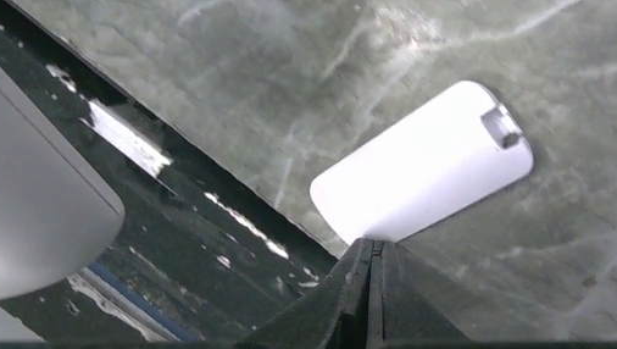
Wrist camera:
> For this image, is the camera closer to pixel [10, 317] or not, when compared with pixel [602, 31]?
No
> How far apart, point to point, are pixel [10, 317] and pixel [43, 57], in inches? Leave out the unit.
4.8
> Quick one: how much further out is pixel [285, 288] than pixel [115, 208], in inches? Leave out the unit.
3.1
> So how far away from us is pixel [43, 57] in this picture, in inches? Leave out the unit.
6.9
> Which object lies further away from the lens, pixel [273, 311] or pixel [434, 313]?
pixel [273, 311]
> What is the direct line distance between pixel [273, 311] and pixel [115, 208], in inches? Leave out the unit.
3.7
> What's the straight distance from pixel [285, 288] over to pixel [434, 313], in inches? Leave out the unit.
3.5
